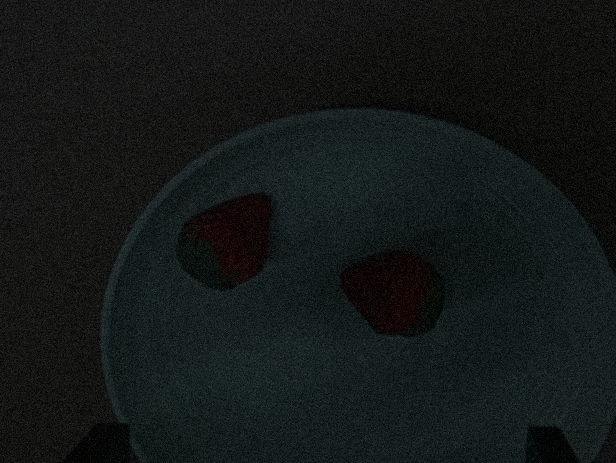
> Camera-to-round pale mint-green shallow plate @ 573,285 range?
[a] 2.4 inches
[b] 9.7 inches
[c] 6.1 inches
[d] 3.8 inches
b
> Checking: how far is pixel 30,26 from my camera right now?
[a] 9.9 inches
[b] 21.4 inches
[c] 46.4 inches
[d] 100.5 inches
a
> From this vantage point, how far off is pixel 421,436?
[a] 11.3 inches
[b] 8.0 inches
a
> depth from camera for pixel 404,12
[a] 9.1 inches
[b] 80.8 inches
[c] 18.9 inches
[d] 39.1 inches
a
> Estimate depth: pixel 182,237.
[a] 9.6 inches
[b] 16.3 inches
a
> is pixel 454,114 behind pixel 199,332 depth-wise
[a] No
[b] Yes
a
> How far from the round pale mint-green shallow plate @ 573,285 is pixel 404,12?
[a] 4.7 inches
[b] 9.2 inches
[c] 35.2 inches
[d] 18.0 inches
a
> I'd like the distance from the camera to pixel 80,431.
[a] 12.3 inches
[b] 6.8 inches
a
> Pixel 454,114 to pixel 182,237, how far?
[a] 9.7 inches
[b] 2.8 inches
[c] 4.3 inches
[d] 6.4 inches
c
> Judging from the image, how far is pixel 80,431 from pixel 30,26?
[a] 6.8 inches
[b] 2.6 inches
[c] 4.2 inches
a
